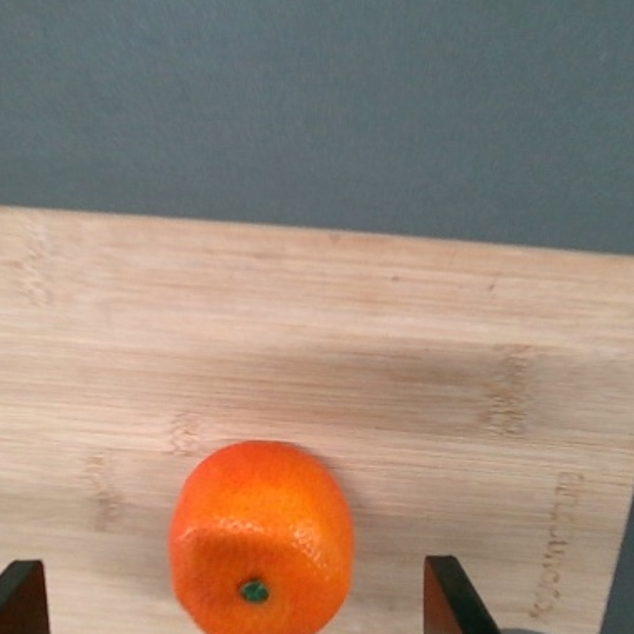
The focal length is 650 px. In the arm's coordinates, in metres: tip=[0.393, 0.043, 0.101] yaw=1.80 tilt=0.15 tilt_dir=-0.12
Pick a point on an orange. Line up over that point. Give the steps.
Orange: pixel (261, 528)
Spot straight below the gripper: (254, 514)
Offset right in the image ≈ 0.002 m
Offset up in the image ≈ -0.004 m
Image right, in the arm's axes = (cos(yaw), sin(yaw)) = (cos(1.80), sin(1.80)) = (-0.227, 0.974)
Image up, in the arm's axes = (-sin(yaw), cos(yaw)) = (-0.974, -0.227)
Move = offset right × image right + offset up × image up = 0.002 × (-0.227, 0.974) + (-0.004) × (-0.974, -0.227) = (0.003, 0.003) m
Target = tip + move = (0.393, 0.043) + (0.003, 0.003) = (0.396, 0.046) m
Distance to move = √(0.003² + 0.003²) = 0.004 m
Lined up before moving (within 0.02 m)? 0.004 < 0.02, so yes
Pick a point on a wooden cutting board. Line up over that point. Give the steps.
Wooden cutting board: pixel (34, 369)
Spot straight below the gripper: (254, 514)
Offset right in the image ≈ -0.091 m
Offset up in the image ≈ 0.037 m
Image right, in the arm's axes = (cos(yaw), sin(yaw)) = (cos(1.80), sin(1.80)) = (-0.227, 0.974)
Image up, in the arm's axes = (-sin(yaw), cos(yaw)) = (-0.974, -0.227)
Move = offset right × image right + offset up × image up = -0.091 × (-0.227, 0.974) + 0.037 × (-0.974, -0.227) = (-0.015, -0.097) m
Target = tip + move = (0.393, 0.043) + (-0.015, -0.097) = (0.378, -0.054) m
Distance to move = √((-0.015)² + (-0.097)²) = 0.098 m
Lined up before moving (within 0.02 m)? 0.098 ≥ 0.02, so no
